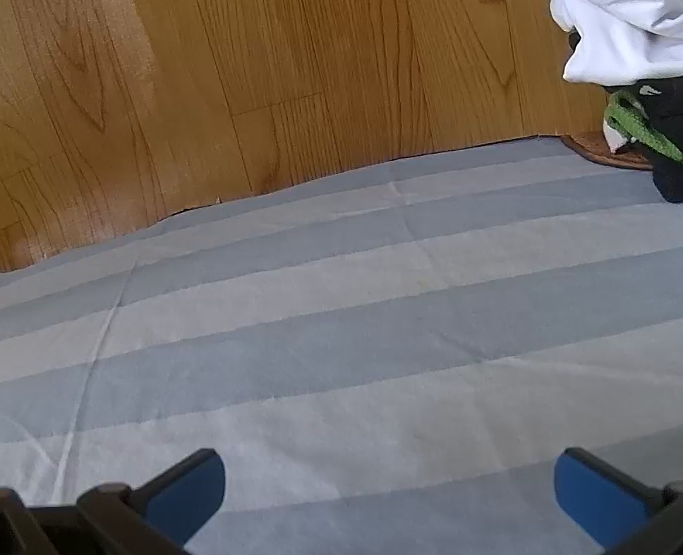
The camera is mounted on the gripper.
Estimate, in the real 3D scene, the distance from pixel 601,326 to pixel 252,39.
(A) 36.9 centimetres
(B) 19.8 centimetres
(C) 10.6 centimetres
A
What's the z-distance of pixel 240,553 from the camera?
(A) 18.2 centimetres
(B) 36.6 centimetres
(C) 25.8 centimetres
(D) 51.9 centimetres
A
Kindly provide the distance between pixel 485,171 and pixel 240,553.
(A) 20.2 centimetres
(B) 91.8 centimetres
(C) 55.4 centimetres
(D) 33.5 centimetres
D
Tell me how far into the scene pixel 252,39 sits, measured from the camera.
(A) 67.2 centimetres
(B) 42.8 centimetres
B
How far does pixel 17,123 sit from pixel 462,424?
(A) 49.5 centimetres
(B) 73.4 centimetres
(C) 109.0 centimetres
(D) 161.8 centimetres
A
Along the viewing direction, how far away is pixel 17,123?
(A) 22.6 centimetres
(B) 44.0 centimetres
B
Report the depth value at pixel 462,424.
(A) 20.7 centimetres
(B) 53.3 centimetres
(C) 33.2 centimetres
A
